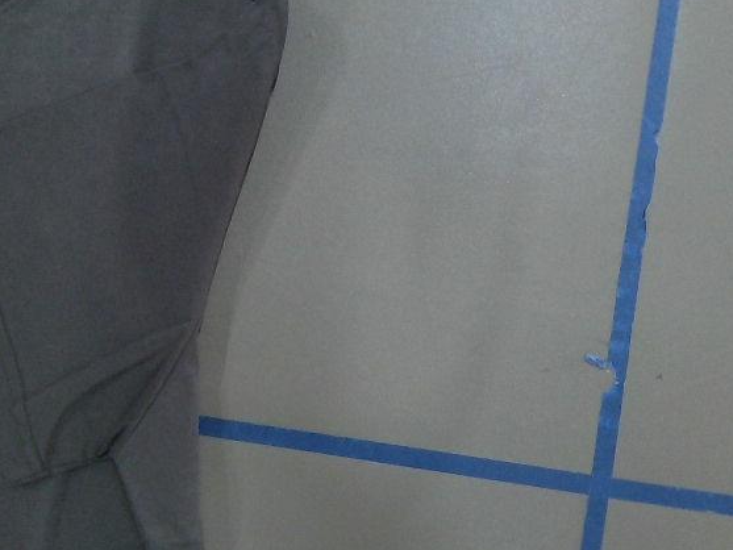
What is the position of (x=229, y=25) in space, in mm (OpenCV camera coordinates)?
(-69, -126, 309)

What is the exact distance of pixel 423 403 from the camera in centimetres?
30.0

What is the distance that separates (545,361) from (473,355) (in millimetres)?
35

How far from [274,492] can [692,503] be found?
0.204 m

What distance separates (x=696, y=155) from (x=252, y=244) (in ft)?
0.738

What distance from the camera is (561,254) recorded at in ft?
0.996

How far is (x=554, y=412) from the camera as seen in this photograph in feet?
0.983

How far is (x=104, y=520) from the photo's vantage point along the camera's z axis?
0.292m

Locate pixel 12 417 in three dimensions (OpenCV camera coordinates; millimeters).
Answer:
(-175, 71, 294)

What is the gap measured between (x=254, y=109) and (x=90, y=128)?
8.4cm

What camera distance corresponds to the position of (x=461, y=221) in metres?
0.305

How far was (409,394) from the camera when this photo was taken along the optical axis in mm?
300

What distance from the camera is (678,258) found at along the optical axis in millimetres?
304

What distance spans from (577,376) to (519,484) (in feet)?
0.197

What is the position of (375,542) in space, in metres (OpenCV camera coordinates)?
(0.005, 0.131, 0.296)

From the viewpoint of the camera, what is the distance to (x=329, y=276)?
0.303 metres

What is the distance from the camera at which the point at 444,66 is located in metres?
0.309

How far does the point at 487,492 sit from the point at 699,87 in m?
0.226
